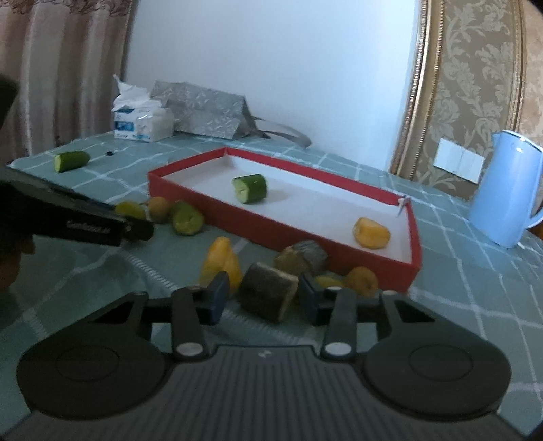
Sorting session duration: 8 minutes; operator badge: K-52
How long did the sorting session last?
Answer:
The sorting session lasted 8 minutes.
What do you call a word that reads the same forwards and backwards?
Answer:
It is called a palindrome.
If you measured from the camera, would point (284, 302) or point (130, 413) be closer?
Answer:
Point (130, 413).
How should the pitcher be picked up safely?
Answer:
Grip it firmly by its handle and keep it upright in case there is liquid inside.
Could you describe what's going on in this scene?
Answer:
A gripper with dark fingers is reaching over a table covered in a bluish cloth, where several small rounded items sit in and around a shallow tray. Another dark gripper-like arm comes in from the left. Behind the table are patterned curtains and a pale, bright backdrop.
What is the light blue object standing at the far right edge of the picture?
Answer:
It looks like a light blue pitcher or jug with a handle.
